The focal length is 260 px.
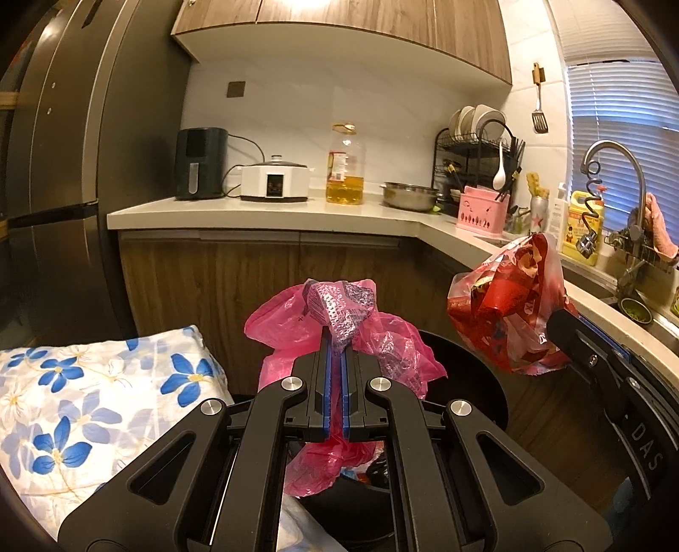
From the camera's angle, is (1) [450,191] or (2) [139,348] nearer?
(2) [139,348]

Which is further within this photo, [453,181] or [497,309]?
[453,181]

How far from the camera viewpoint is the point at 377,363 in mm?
92

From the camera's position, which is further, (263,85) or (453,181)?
(453,181)

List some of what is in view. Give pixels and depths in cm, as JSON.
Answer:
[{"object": "pink bag", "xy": [289, 323], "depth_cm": 11.7}]

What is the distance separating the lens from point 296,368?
0.290 feet

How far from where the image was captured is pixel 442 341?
0.969ft

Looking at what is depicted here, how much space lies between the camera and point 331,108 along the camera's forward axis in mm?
1065

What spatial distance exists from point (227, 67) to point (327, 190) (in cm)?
85.7

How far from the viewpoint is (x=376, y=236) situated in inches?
29.08

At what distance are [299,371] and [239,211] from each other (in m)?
0.639

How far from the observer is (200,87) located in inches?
35.93

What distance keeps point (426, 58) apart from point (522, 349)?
1244mm

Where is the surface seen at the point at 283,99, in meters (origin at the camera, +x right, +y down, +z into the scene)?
(-0.254, -0.810, 1.018)

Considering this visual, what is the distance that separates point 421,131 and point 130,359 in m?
1.445

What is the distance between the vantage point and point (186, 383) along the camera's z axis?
27.7 centimetres

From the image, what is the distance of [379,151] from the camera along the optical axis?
1.173m

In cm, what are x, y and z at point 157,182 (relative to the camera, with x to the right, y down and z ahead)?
(-76.4, -37.7, 86.4)
